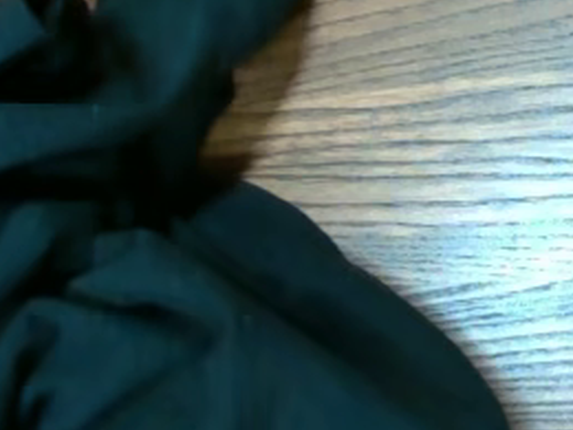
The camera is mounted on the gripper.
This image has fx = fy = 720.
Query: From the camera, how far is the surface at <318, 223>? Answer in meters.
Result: 0.264 meters
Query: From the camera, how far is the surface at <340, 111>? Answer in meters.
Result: 0.269 meters
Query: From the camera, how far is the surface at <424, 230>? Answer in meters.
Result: 0.248 meters
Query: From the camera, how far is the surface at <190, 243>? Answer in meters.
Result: 0.271 meters
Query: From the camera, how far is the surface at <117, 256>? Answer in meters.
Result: 0.258 meters
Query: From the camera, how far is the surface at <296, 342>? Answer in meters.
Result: 0.239 meters
